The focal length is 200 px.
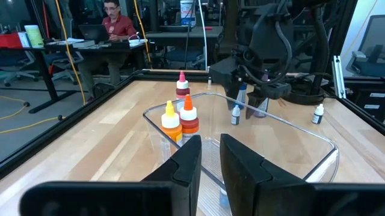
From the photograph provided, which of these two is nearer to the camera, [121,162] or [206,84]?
[121,162]

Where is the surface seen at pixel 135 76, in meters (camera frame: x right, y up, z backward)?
(-0.241, 0.138, -0.800)

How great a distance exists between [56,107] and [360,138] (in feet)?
9.153

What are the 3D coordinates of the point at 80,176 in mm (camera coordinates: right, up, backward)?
(-188, -110, -320)

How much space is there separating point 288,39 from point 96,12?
10.260ft

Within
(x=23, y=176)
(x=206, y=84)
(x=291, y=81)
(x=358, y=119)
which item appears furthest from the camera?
(x=206, y=84)

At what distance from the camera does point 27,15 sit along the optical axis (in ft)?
8.567

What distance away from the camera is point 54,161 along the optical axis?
0.350 meters

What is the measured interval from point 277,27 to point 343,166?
26.4 centimetres

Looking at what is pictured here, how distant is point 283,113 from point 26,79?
432.0 cm

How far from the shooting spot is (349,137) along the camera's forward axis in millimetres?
413

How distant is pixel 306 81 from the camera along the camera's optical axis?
629mm

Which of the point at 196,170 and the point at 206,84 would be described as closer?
the point at 196,170

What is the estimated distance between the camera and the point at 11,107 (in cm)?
235.6

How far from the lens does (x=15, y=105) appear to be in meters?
2.390

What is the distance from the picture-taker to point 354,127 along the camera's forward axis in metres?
0.452

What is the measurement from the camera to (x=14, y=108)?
2.337 m
